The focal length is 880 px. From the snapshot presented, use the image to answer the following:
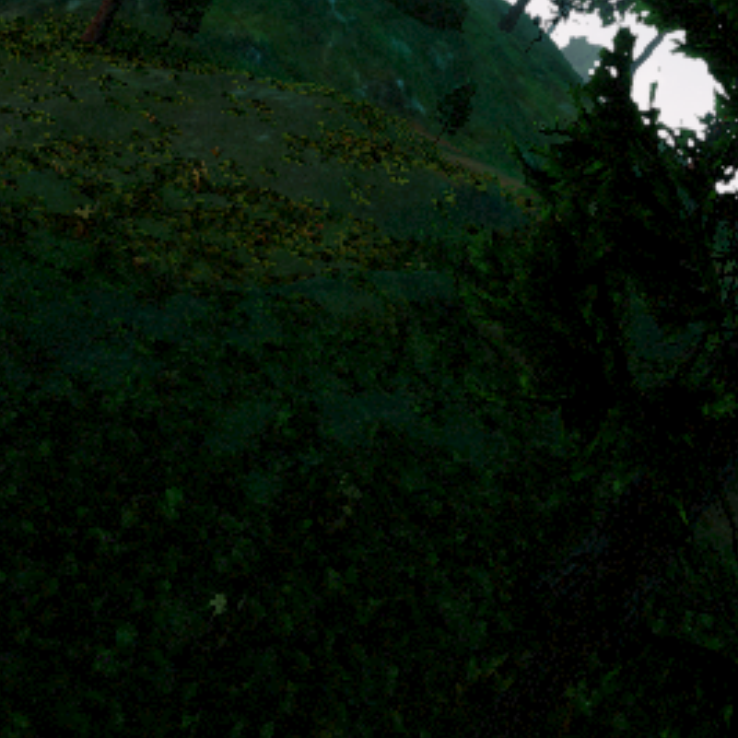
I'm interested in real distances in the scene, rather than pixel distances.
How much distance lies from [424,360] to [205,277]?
5.10 metres

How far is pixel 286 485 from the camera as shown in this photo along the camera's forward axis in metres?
13.1

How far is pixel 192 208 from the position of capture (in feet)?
71.0

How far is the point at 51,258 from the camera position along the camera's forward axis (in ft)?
58.3

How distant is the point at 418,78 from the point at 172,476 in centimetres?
4101

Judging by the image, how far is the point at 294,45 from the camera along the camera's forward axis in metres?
43.8

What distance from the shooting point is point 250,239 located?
20.9m

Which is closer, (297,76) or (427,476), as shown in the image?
(427,476)

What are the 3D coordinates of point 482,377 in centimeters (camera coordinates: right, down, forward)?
(227, 8, 1836)

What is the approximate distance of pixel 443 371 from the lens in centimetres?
1771

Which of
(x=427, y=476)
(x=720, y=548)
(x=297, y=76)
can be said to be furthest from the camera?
(x=297, y=76)

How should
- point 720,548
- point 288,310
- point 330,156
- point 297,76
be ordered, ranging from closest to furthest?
point 720,548 < point 288,310 < point 330,156 < point 297,76

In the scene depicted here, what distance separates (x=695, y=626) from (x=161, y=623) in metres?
7.63

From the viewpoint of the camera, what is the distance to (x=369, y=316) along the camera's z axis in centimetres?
1896

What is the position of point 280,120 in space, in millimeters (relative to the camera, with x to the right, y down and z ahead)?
(-2991, -8369, 28666)

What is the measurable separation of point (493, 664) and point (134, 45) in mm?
30682

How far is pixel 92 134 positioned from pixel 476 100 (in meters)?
31.3

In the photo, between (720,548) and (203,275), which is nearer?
(720,548)

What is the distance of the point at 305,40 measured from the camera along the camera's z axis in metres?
45.0

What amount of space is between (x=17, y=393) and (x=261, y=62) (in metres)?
30.0

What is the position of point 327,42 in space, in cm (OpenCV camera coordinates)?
(-228, -1758, 4581)

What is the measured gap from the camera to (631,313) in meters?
29.2

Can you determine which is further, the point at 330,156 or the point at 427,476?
the point at 330,156
